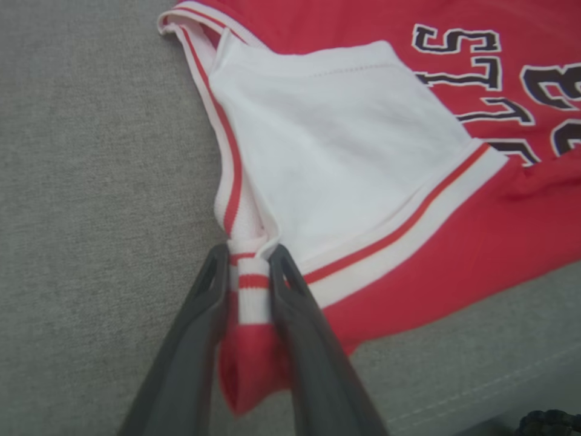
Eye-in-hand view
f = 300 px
Roughly how far is point (296, 152) from point (41, 234) in the actual scene (cm)? -> ~11.2 cm
What's the range from the camera to point (296, 152) (cm)? -> ~13.0 cm
Who is nearer to the camera, point (467, 102) or point (41, 234)? -> point (41, 234)
Compute the depth of point (322, 137) in camera coordinates. Give it in cm. -> ~13.6 cm
